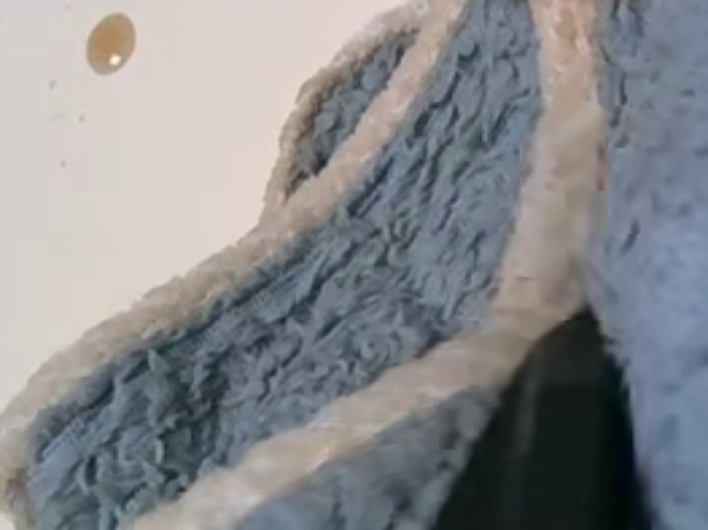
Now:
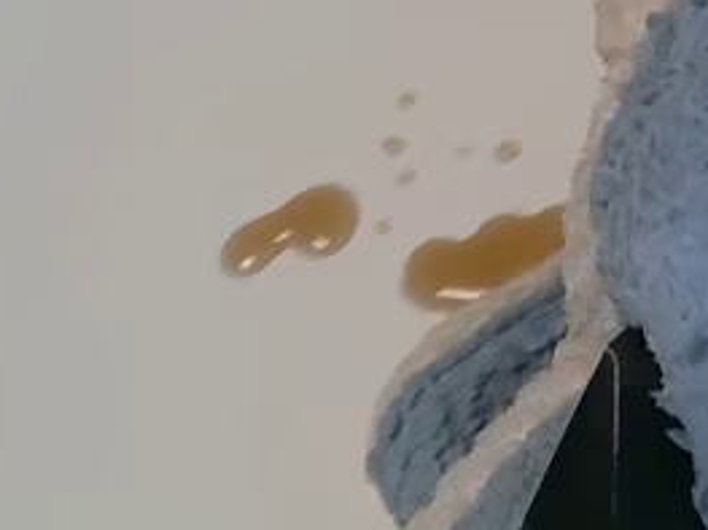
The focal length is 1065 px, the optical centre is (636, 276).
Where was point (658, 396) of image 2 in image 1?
on the gripper
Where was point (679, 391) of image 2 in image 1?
moved
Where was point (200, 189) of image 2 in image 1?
out of view
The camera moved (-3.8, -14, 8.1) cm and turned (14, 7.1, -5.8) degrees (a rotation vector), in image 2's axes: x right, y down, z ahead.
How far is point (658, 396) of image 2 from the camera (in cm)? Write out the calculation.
Same point in image 1: it moves with the camera, so can't triangulate
Estimated depth ≈ 9.5 cm
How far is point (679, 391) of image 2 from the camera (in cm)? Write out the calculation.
Same point in image 1: it moved, so can't triangulate
Estimated depth ≈ 9.1 cm
